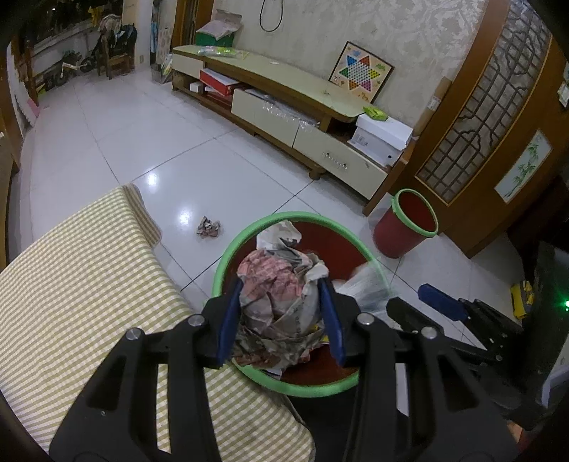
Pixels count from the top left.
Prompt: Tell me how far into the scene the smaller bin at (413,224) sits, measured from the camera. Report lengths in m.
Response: ~0.759 metres.

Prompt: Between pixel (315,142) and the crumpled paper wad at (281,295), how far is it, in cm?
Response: ~102.0 centimetres.

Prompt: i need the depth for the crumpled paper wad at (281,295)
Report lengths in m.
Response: ~0.103 metres.

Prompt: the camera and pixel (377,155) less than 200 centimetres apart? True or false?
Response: True.

